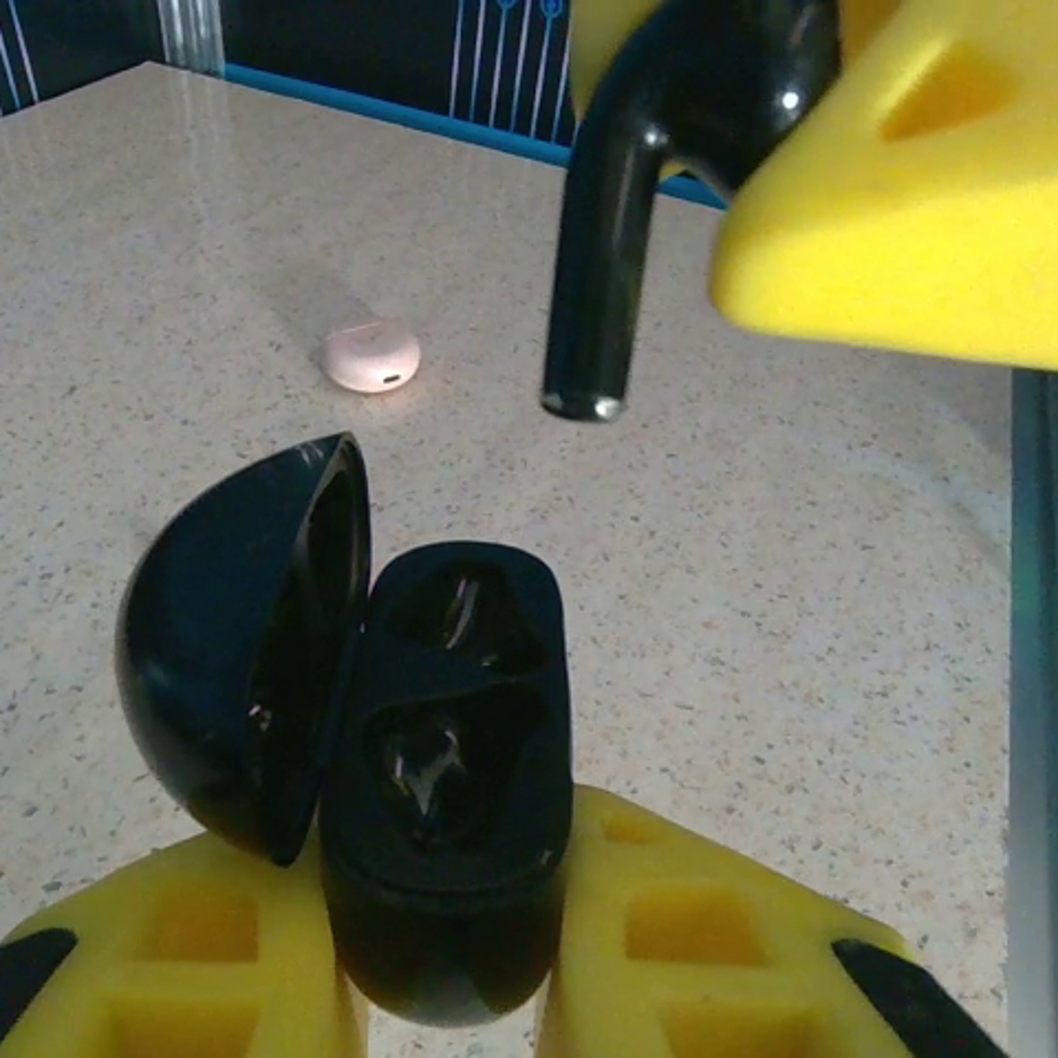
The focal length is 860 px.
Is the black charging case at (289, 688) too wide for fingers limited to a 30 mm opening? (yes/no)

Yes

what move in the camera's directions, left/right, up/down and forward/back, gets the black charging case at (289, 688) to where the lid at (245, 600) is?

Left: 3 mm / up: 7 mm / back: 3 mm

